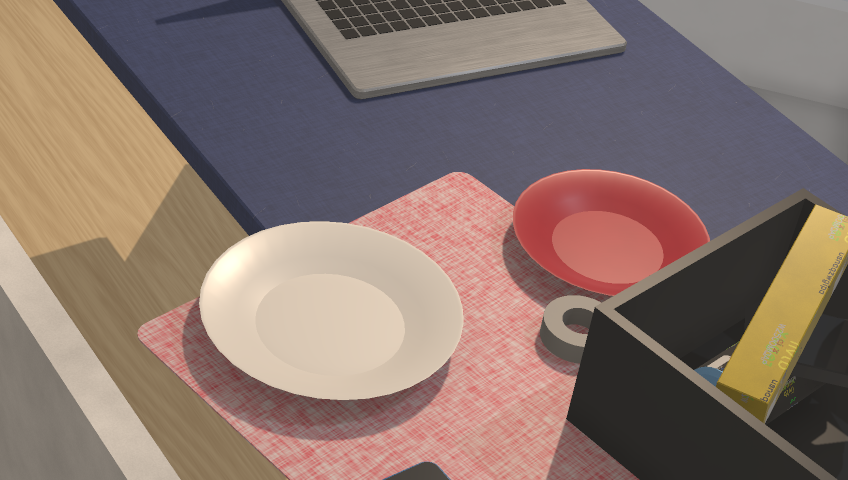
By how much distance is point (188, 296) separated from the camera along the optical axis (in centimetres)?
252.6

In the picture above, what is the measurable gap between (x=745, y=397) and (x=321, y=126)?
552 mm

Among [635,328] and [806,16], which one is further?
[806,16]

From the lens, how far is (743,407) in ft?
3.847

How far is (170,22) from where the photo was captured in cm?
165.3

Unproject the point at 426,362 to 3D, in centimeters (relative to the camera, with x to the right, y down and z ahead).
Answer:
(0.2, 9.7, 128.5)

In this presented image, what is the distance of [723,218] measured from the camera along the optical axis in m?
1.513

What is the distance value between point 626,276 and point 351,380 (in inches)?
11.32

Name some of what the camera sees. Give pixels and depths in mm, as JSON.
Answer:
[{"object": "plate", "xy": [331, 310], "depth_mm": 1339}]

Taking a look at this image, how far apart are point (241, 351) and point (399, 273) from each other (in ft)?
0.555

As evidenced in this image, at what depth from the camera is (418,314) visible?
134.1 cm

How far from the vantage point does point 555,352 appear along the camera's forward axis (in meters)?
1.335

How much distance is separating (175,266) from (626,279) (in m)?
1.294

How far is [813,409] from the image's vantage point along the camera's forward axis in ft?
4.331

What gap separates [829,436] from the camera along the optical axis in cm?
129.8

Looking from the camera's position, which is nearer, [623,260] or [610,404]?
[610,404]

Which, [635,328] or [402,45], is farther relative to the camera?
[402,45]

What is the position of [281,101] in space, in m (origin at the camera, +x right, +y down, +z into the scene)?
(-0.138, -0.134, 1.570)
